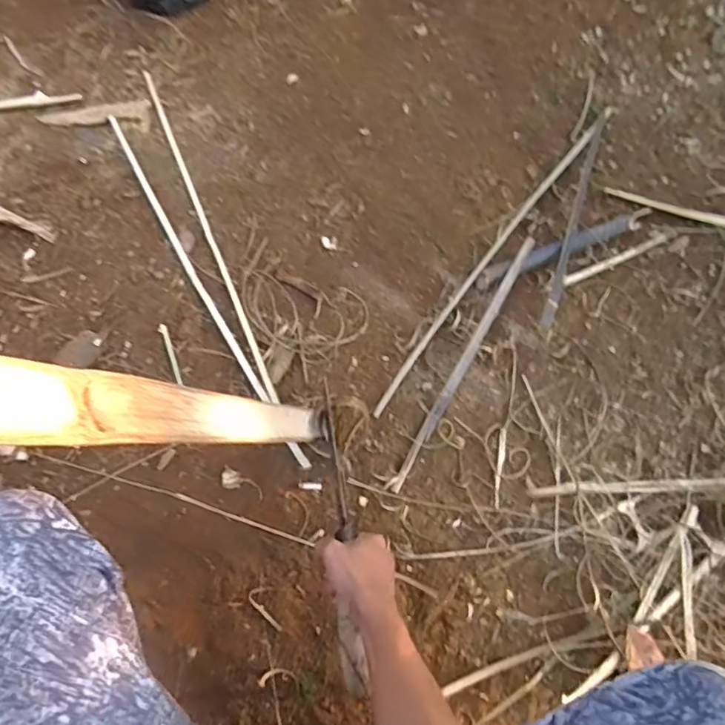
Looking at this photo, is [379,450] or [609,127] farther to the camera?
[609,127]

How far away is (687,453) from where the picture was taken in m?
0.844

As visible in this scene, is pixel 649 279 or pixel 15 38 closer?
pixel 649 279

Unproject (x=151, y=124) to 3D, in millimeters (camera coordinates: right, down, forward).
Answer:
(-388, -438, 1031)

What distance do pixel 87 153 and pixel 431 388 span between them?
2.441 feet

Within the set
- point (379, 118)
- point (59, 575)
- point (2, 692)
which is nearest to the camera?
point (2, 692)

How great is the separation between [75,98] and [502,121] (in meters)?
0.795

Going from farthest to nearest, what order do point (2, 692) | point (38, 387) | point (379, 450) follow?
point (379, 450) → point (2, 692) → point (38, 387)

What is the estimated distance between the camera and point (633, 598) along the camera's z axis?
0.736 metres

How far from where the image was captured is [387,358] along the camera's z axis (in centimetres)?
87.8

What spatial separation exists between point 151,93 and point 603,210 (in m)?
0.856

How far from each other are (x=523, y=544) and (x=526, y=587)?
55 mm

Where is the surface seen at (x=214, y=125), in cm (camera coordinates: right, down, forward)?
(-27.4, -43.9, 103.9)

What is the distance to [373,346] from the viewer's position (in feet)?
2.898

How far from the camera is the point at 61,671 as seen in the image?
46.6cm

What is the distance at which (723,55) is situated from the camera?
1123mm

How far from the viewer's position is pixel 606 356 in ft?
2.900

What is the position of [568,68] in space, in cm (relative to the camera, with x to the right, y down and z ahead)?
(40.7, -58.1, 110.9)

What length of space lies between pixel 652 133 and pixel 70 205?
3.481 ft

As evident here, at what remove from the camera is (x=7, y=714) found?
437 mm

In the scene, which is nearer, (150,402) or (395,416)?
(150,402)

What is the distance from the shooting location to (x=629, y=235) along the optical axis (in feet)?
3.161

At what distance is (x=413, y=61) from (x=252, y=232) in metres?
0.488
